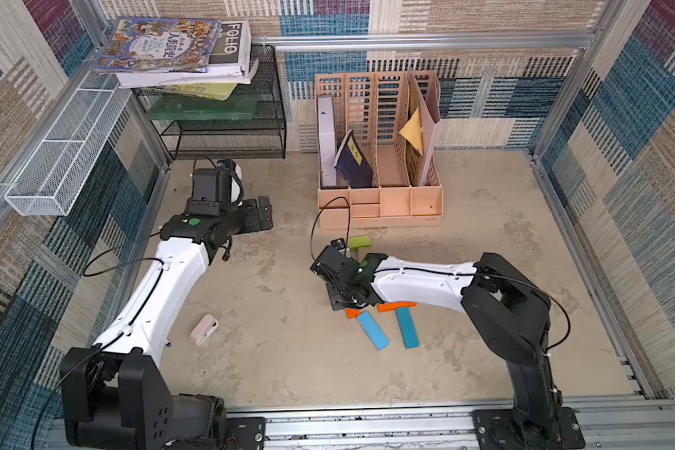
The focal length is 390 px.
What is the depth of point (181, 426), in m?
0.554
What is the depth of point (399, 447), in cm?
74.2
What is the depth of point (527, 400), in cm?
72.3
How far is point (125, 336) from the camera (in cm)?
43.6
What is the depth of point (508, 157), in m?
1.229
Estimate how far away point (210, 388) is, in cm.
81.1
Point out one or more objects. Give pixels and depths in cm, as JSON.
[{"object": "teal building block", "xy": [409, 335], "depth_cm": 87.6}, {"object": "pink folder in organizer", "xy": [426, 86], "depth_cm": 108.9}, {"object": "peach desk file organizer", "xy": [368, 143], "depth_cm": 123.8}, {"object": "white binder in organizer", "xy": [326, 103], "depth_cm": 106.5}, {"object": "black wire shelf rack", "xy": [263, 137], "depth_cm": 121.9}, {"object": "green folder on shelf", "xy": [182, 106], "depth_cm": 99.2}]
